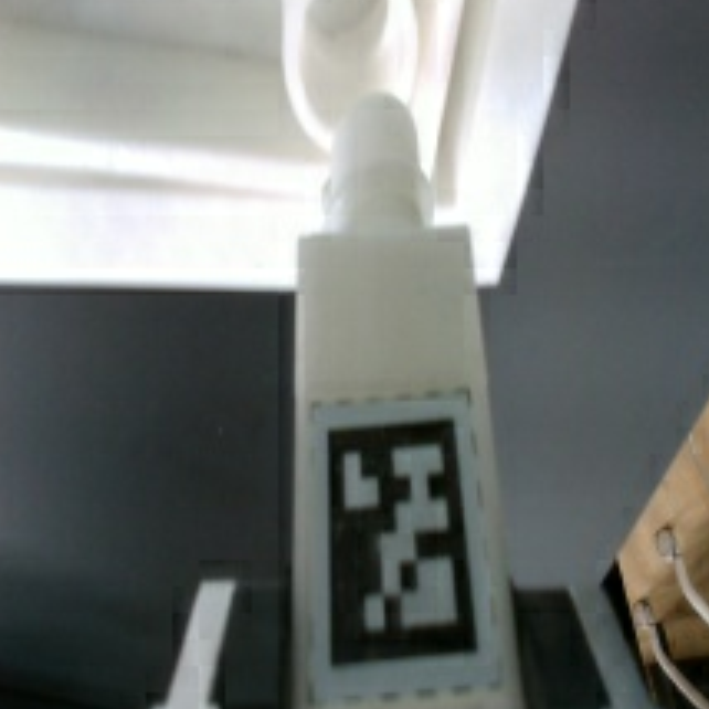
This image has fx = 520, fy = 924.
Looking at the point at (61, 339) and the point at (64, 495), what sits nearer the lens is the point at (61, 339).
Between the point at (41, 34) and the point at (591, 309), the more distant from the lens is the point at (591, 309).
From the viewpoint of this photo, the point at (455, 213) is 0.15 m away.
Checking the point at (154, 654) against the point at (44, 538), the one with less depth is the point at (44, 538).
